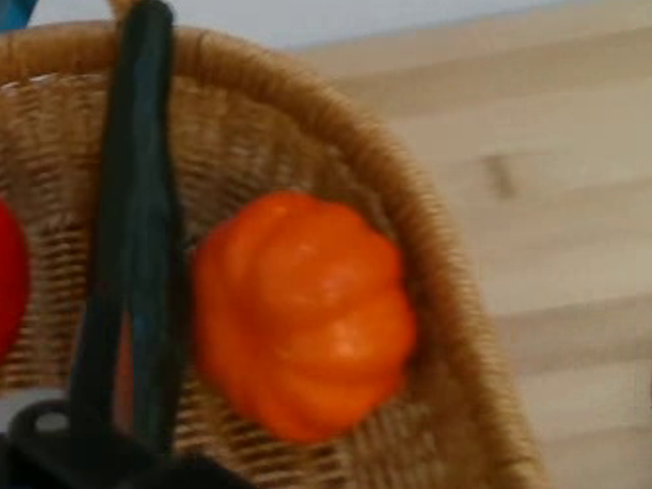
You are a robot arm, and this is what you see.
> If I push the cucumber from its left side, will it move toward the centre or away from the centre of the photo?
Toward the centre.
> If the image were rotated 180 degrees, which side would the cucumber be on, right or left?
Right.
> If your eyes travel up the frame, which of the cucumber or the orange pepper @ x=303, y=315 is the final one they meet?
The cucumber.
